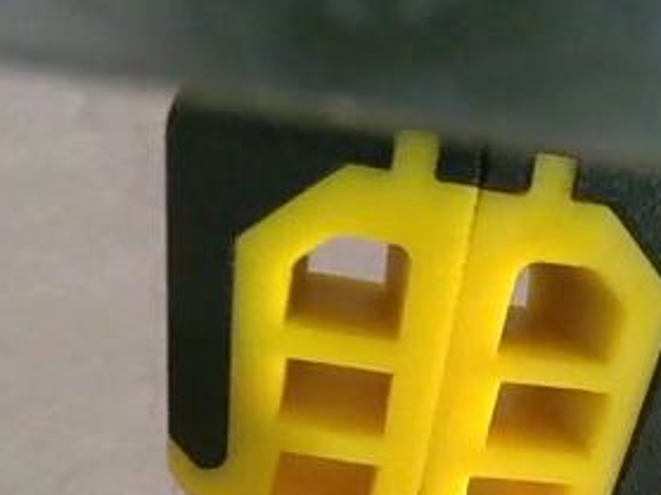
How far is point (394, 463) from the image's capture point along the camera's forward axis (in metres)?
0.087

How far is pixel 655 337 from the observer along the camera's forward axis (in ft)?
0.263

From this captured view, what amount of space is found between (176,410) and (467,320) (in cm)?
2.9

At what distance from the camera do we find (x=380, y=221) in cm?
7.8

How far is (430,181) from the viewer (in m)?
0.076

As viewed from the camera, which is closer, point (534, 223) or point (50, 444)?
point (534, 223)

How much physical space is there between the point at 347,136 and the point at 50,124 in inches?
18.21

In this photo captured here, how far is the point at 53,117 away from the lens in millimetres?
515

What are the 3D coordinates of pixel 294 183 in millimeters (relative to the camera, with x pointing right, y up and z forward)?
(-3, 5, 78)

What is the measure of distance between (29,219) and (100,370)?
0.343 ft

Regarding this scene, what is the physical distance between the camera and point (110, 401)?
376 mm

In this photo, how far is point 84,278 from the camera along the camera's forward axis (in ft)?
1.399

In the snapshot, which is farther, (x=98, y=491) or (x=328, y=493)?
(x=98, y=491)

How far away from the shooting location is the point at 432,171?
0.076 m

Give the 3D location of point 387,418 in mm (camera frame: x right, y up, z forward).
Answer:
(5, -16, 85)

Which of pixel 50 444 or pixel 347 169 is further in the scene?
pixel 50 444

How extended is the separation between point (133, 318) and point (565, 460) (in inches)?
13.41

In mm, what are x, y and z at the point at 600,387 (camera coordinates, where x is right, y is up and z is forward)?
(25, -13, 82)

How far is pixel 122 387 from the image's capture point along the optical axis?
1.249 feet

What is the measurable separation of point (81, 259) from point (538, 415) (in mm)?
370

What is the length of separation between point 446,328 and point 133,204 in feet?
1.310
